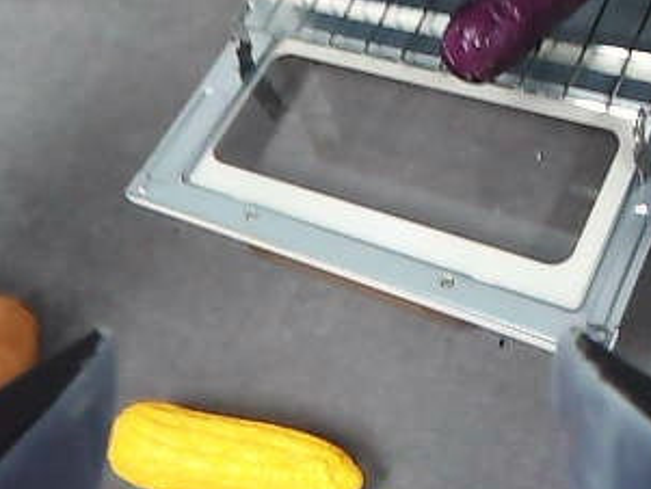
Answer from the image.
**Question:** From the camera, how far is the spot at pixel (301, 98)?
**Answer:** I'd estimate 620 millimetres.

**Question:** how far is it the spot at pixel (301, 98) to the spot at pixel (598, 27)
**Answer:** Close to 190 millimetres.

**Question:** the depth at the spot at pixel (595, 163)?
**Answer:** 541 millimetres or so.

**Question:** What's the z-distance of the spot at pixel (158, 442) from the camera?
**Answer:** That's 491 millimetres.

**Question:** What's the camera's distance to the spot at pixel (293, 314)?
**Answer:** About 550 millimetres from the camera.

